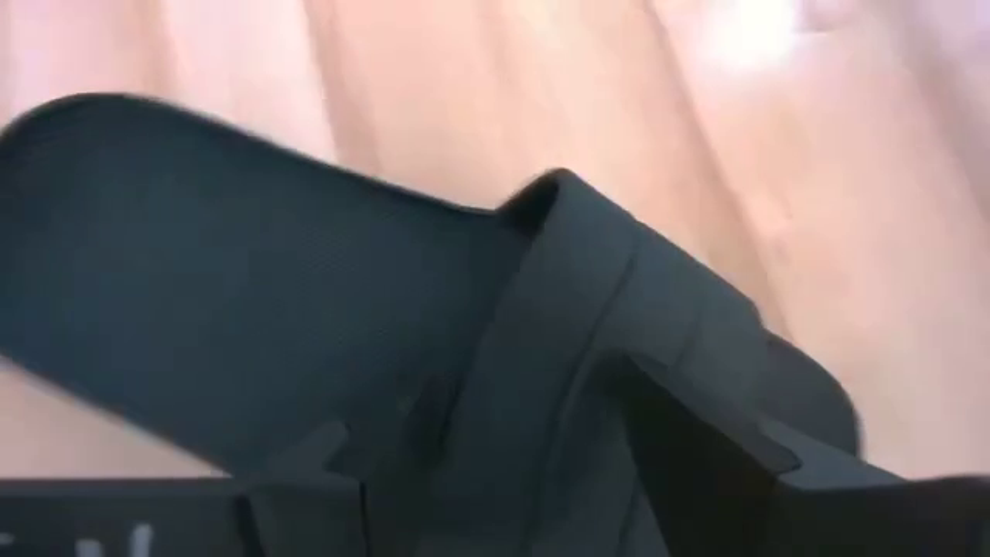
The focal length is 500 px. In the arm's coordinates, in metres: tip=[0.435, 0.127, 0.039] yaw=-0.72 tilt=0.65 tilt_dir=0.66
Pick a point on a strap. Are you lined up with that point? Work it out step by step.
Strap: at (540, 310)
Spot straight below the gripper: (540, 368)
Offset right in the image: about 0.000 m
Offset up in the image: about 0.013 m
Image right, in the arm's axes = (cos(yaw), sin(yaw)) = (cos(-0.72), sin(-0.72)) = (0.752, -0.659)
Image up, in the arm's axes = (-sin(yaw), cos(yaw)) = (0.659, 0.752)
Move = offset right * image right + offset up * image up = 0.000 * (0.752, -0.659) + 0.013 * (0.659, 0.752) = (0.009, 0.010) m
Goal = tip + move = (0.435, 0.127) + (0.009, 0.010) = (0.444, 0.137) m
Length of the move = sqrt(0.009^2 + 0.010^2) = 0.013 m
Lined up (within 0.02 m)? 0.013 < 0.02, so yes
